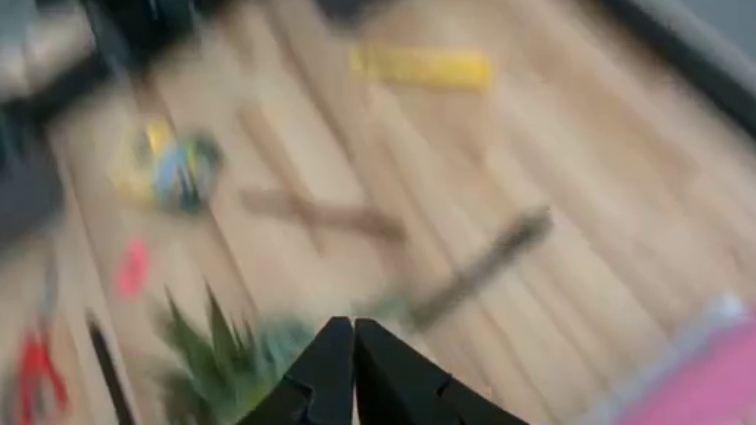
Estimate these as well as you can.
the yellow eraser at pixel 405,65 distance along gripper axis - 15.4 in
sideways move to the pink block at pixel 724,386 - Right by 10.1 in
sideways offset of the yellow eraser at pixel 405,65 from fingertips - Right by 3.1 in
the pink block at pixel 724,386 approach depth from the fingertips - 6.3 in
EE-frame vertical error the yellow eraser at pixel 405,65 - Up by 2.6 in
the pink block at pixel 724,386 up/down offset (gripper frame) - Down by 5.2 in
